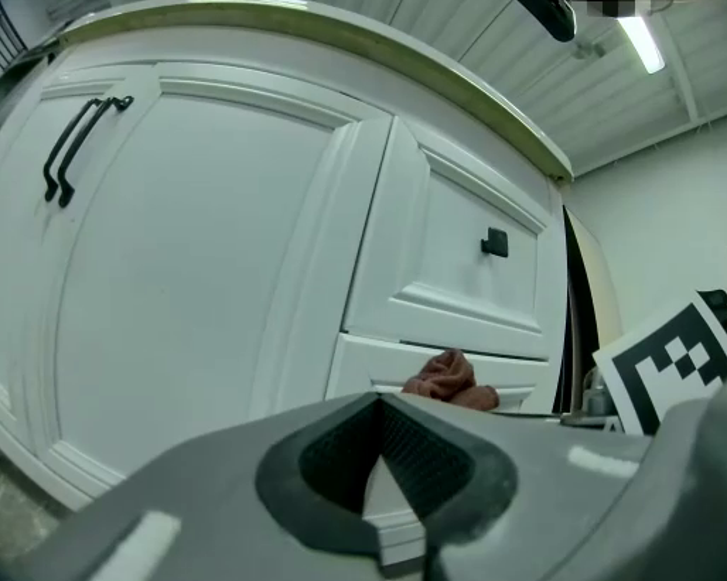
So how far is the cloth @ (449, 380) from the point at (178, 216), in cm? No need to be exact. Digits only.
23
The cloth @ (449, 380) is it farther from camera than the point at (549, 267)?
Nope.
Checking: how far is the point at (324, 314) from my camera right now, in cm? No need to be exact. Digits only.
15
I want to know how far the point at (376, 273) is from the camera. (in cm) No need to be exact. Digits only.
17
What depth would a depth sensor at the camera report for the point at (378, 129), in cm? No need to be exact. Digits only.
18
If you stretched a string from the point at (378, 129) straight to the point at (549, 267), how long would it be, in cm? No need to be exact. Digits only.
29
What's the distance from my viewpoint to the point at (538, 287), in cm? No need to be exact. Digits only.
24
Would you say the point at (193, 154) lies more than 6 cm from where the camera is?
Yep.
